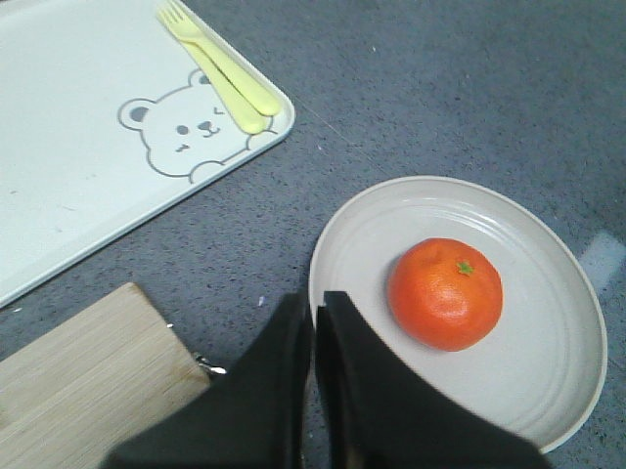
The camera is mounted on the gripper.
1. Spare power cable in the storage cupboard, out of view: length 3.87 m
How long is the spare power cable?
The spare power cable is 3.87 m long.
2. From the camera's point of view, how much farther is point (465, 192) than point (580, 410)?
approximately 8.0 cm
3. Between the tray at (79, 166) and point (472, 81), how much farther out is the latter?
approximately 11.6 cm
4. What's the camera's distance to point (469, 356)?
approximately 32.4 cm
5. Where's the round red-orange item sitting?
It's on the round, light-coloured plate.
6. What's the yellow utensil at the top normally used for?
picking up food to eat
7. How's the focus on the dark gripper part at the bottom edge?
It's blurry and out of focus.
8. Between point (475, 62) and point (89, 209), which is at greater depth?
point (475, 62)
